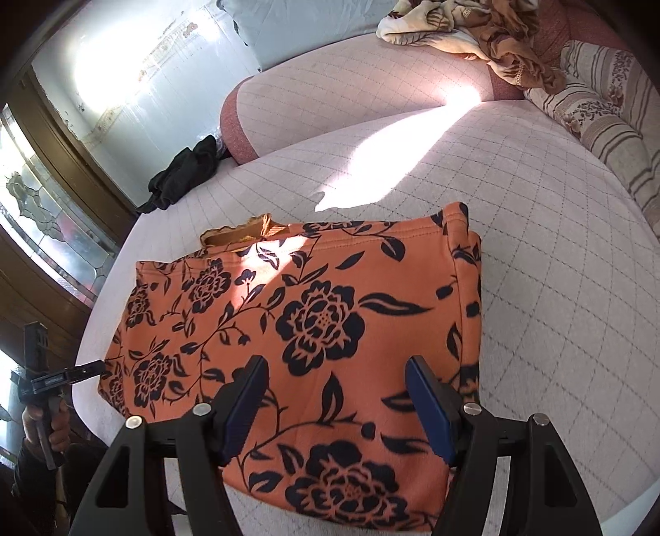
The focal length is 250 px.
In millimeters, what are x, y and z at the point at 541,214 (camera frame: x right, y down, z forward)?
(213, -77, 189)

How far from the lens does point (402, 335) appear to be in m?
0.146

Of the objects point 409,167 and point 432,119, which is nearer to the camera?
point 409,167

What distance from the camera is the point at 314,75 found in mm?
437

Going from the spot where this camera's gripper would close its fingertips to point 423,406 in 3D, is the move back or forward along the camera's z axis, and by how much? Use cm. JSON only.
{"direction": "back", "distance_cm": 4.1}

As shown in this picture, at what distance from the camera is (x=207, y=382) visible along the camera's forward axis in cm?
18.7

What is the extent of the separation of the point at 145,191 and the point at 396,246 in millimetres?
1457

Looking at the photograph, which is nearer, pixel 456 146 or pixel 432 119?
pixel 456 146

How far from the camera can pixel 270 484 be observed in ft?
0.417

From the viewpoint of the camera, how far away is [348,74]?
1.382 feet

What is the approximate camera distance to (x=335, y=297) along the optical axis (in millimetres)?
191

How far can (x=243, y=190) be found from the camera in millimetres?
460

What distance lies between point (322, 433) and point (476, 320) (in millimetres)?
112

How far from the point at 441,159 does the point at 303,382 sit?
0.319m

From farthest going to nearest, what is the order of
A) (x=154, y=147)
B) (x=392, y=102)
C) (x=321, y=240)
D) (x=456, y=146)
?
(x=154, y=147) > (x=392, y=102) > (x=456, y=146) > (x=321, y=240)

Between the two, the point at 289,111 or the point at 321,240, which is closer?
the point at 321,240

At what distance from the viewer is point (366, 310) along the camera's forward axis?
0.559 ft

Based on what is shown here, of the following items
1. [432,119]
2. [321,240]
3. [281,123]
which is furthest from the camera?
[281,123]

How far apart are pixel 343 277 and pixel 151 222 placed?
0.766m

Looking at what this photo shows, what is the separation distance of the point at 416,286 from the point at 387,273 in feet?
0.086

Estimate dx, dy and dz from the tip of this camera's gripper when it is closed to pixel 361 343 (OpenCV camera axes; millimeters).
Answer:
(16, -2, 28)

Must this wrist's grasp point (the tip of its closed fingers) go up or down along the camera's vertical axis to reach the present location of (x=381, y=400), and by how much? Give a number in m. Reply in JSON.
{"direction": "down", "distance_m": 0.025}

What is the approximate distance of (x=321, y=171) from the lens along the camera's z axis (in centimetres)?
38.1

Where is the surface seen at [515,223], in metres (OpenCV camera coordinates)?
(0.177, -0.064, 0.197)

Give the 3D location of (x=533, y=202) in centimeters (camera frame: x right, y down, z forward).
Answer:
(21.5, -9.3, 19.9)

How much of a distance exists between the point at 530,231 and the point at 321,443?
25.1 centimetres

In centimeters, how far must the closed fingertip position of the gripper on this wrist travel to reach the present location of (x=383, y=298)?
6.0
